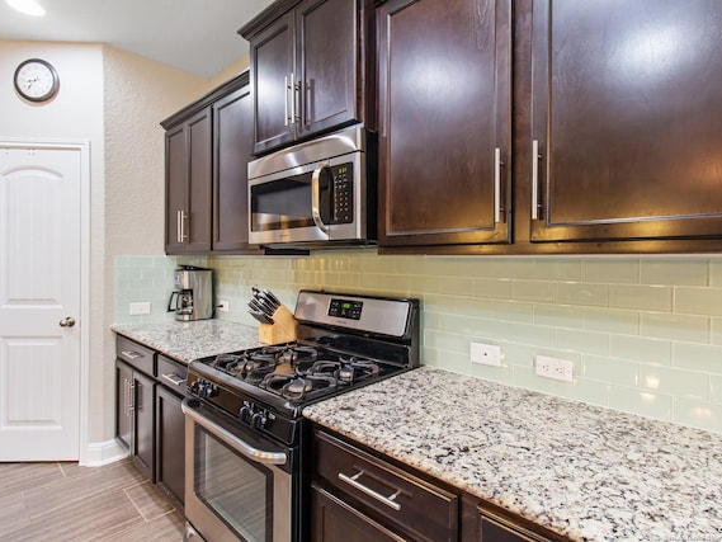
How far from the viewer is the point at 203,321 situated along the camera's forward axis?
2964mm

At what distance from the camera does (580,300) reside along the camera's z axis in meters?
1.30

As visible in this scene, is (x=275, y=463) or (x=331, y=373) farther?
(x=331, y=373)

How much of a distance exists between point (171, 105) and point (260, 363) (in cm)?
234

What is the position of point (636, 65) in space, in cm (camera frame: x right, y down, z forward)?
(61, -45, 90)

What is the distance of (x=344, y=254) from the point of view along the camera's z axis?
2.10 meters

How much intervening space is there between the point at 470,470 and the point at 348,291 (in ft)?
4.11

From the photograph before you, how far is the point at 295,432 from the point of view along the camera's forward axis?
125 centimetres

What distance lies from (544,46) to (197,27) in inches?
89.1

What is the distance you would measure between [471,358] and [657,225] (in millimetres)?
848

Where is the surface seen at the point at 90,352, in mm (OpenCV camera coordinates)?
(-1821, 548, 2777)

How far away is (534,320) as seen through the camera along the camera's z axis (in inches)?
55.3

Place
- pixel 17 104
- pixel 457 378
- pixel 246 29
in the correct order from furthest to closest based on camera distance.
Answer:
pixel 17 104 → pixel 246 29 → pixel 457 378

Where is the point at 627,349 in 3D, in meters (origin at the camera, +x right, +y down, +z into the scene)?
(0.79, 0.23, 1.21)

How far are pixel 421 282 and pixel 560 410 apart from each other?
2.35 ft

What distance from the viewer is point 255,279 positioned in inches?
107

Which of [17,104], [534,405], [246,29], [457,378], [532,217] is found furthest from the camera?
[17,104]

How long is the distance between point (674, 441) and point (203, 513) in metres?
1.70

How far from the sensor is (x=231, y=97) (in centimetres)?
228

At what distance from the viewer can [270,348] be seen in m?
1.99

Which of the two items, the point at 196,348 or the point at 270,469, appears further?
the point at 196,348

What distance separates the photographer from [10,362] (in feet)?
8.96

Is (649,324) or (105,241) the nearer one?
(649,324)
